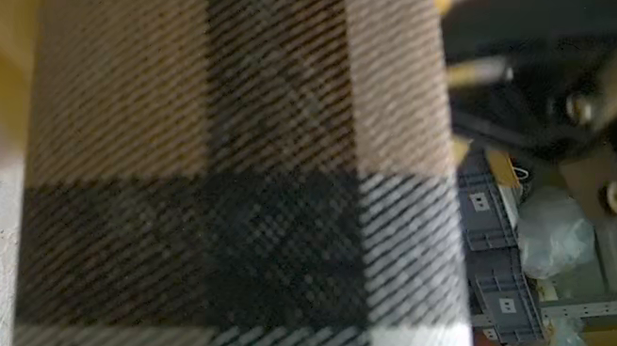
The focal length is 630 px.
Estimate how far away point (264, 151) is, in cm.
8.4
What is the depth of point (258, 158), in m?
0.08
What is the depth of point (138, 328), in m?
0.08
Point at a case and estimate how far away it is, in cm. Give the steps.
Pixel: (239, 112)
Edges: (24, 182), (454, 182)
Size in the image = 454 - 24 = 430 px
True size ≈ 6.0 cm
Distance from the camera = focal length · true size / size in the image = 630 · 6.0 / 430 = 8.8 cm
